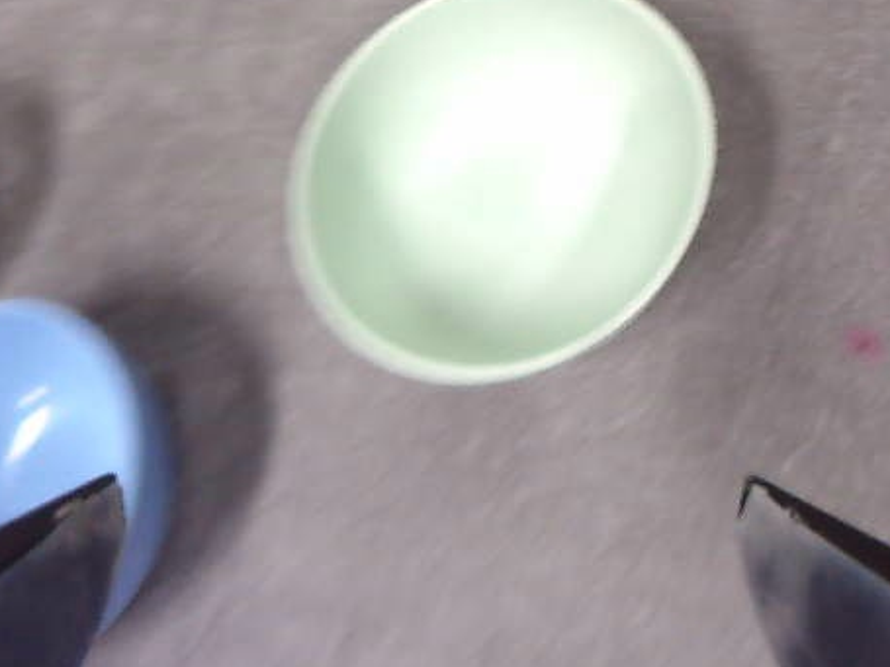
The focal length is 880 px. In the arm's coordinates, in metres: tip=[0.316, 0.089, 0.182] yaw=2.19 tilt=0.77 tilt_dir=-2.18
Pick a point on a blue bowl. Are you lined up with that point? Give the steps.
Blue bowl: at (14, 403)
Where the gripper would land, going straight down: (593, 579)
Error right in the picture ≈ -0.234 m
Error up in the picture ≈ 0.073 m
Picture right, in the arm's axes = (cos(yaw), sin(yaw)) = (cos(2.19), sin(2.19)) = (-0.580, 0.814)
Picture up, in the arm's axes = (-sin(yaw), cos(yaw)) = (-0.814, -0.580)
Move = error right × picture right + error up × picture up = -0.234 × (-0.580, 0.814) + 0.073 × (-0.814, -0.580) = (0.076, -0.233) m
New position = tip + move = (0.316, 0.089) + (0.076, -0.233) = (0.392, -0.144) m
Distance to move = √(0.076² + (-0.233)²) = 0.245 m
Lined up (within 0.02 m)? 0.245 ≥ 0.02, so no
